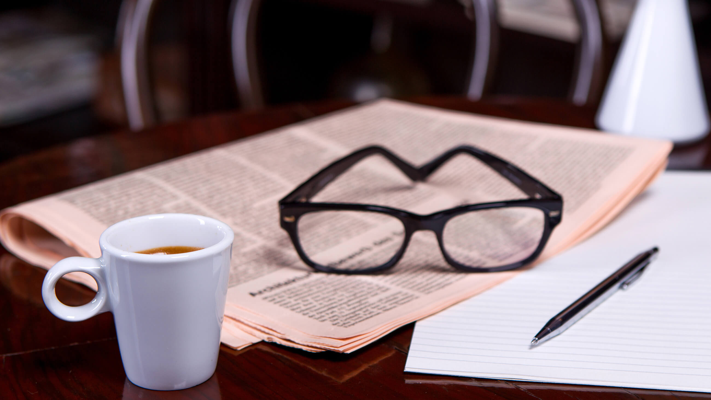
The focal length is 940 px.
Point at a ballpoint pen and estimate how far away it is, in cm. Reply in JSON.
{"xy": [595, 295], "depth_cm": 43.0}
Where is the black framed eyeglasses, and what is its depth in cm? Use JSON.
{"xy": [396, 227], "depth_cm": 51.9}
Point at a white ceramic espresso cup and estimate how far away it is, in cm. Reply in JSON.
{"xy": [157, 296], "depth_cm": 35.1}
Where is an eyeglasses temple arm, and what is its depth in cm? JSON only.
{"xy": [499, 168], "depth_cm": 54.0}
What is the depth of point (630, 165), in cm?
56.2
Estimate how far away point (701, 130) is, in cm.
65.0
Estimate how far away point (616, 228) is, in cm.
52.5
